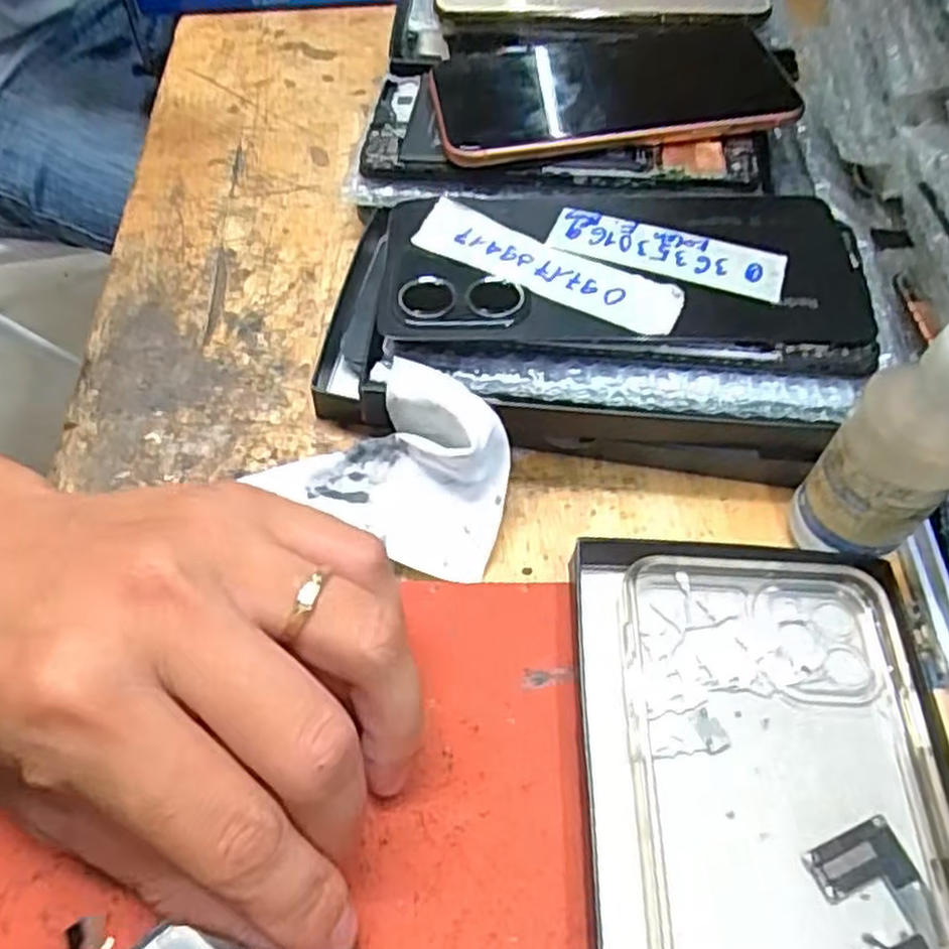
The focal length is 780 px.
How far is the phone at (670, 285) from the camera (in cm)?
26.6
